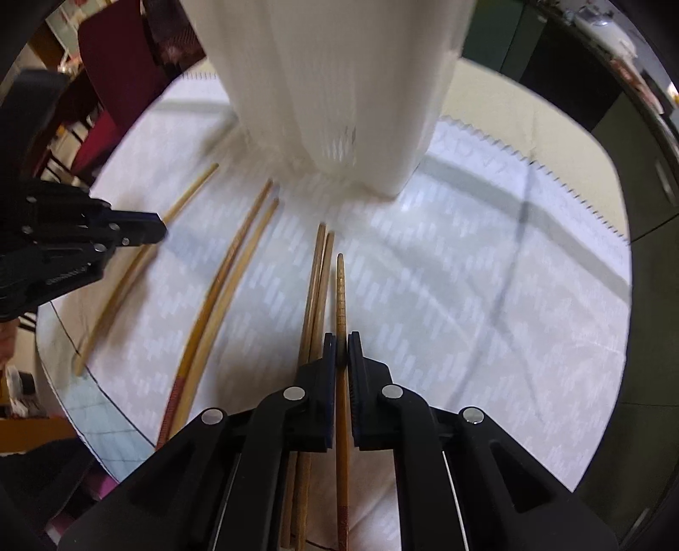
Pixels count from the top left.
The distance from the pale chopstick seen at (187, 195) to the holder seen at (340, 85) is 15.1 centimetres.
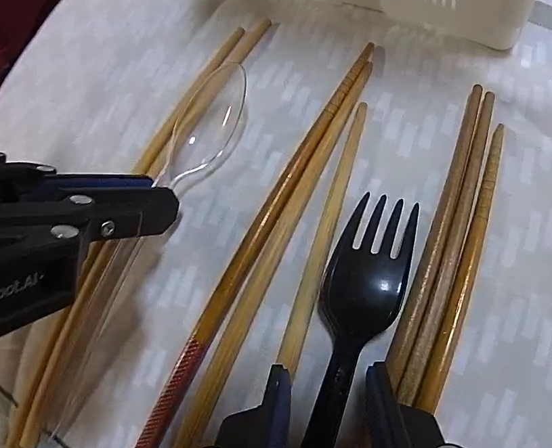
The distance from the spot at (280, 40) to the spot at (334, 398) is 16.5 centimetres.
